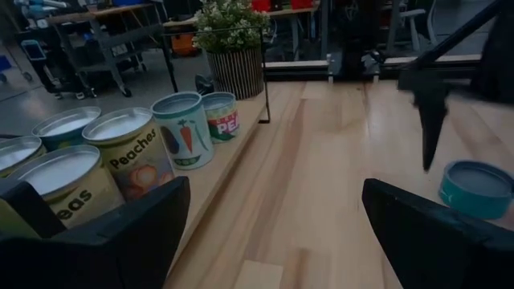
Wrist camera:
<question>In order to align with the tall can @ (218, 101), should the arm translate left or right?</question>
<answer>left</answer>
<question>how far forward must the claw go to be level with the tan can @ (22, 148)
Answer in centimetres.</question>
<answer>12.3 centimeters</answer>
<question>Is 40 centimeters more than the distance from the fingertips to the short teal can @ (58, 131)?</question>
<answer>yes</answer>
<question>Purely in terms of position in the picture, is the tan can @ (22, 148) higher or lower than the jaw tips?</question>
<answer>higher</answer>
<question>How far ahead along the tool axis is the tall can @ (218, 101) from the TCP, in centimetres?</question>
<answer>30.0 centimeters</answer>
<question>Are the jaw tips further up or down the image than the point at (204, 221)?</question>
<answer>up</answer>
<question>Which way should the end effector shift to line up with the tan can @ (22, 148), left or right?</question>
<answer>left</answer>
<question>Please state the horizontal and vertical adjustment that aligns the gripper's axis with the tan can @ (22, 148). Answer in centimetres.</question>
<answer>22.7 centimeters to the left; 2.7 centimeters down</answer>
